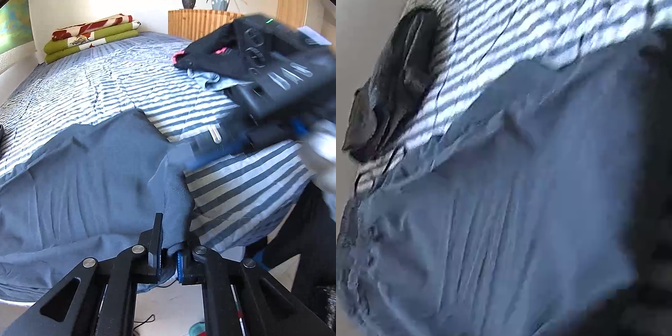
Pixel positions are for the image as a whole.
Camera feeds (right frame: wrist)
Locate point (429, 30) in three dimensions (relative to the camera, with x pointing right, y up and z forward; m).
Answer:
(-0.114, 0.224, 0.593)

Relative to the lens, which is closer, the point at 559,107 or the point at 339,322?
the point at 559,107

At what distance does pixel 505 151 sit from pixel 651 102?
0.387ft

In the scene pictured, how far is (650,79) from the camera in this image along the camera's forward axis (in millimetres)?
164

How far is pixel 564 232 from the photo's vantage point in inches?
7.23

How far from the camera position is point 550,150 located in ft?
0.733

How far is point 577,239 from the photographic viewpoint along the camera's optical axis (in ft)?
0.561

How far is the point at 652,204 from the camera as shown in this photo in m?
0.151

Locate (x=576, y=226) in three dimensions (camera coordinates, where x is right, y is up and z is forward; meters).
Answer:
(0.033, -0.026, 0.174)

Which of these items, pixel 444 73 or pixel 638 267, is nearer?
pixel 638 267

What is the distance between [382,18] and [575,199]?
93.7cm

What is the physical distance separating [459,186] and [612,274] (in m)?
0.179

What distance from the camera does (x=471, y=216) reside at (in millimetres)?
278

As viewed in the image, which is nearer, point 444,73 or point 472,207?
point 472,207

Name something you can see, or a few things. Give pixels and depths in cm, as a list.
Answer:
- pants [507,214]: 24.3 cm

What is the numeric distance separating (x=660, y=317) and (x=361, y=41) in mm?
941

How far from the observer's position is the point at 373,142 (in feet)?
2.016

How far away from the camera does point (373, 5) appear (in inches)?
36.83
